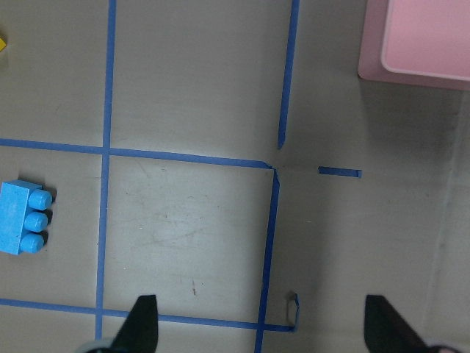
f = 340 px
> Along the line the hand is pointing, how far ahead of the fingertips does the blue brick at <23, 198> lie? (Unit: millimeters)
Still 290 millimeters.
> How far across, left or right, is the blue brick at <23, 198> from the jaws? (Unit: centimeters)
29.8 centimeters to the left.
